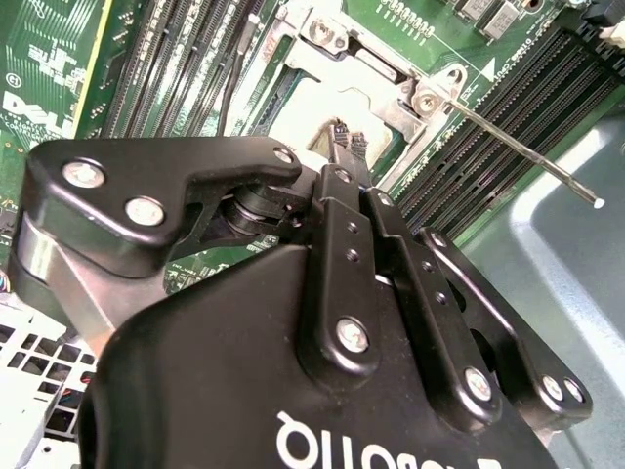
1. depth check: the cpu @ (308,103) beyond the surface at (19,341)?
no
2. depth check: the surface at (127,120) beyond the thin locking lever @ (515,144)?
yes
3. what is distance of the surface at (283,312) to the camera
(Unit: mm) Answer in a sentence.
Relative to the camera, the surface at (283,312) sits at a depth of 75 mm.
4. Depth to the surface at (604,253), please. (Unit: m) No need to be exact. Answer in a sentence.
The estimated depth of the surface at (604,253) from the camera is 0.14 m.
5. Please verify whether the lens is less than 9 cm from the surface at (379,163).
no
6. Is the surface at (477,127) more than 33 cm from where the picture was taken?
no
